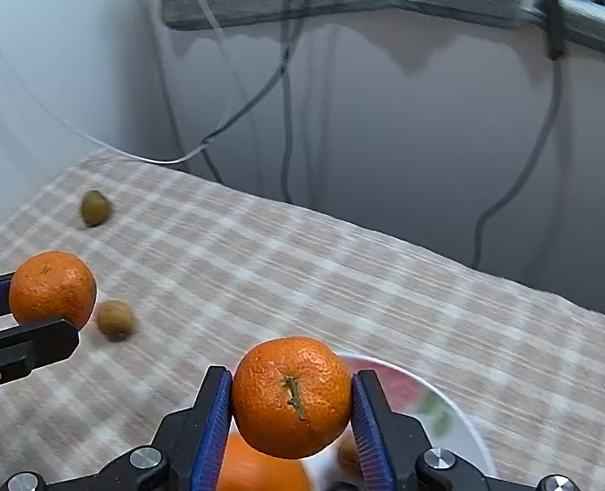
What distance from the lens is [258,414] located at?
0.334 ft

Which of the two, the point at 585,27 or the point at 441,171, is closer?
the point at 585,27

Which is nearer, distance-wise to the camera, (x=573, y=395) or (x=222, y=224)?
(x=573, y=395)

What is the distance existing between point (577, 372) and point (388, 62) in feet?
1.054

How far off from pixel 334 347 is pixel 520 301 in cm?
14.5

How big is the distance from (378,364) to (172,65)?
0.496m

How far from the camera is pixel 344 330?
269 mm

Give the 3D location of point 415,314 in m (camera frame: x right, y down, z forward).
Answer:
(0.078, 0.046, 0.273)

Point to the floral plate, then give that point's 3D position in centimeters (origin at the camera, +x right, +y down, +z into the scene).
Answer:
(445, 423), at (7.5, 9.0, 18.9)

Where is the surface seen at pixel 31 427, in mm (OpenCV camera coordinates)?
(-184, 121, 216)

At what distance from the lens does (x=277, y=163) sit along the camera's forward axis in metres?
0.548

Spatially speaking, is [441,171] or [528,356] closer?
[528,356]

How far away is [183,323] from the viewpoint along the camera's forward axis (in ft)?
0.917

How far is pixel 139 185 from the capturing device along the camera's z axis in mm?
406

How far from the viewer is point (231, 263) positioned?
0.317 metres

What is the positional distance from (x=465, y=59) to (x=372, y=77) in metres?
0.101

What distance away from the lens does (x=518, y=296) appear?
10.95 inches

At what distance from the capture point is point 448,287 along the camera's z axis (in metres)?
0.288
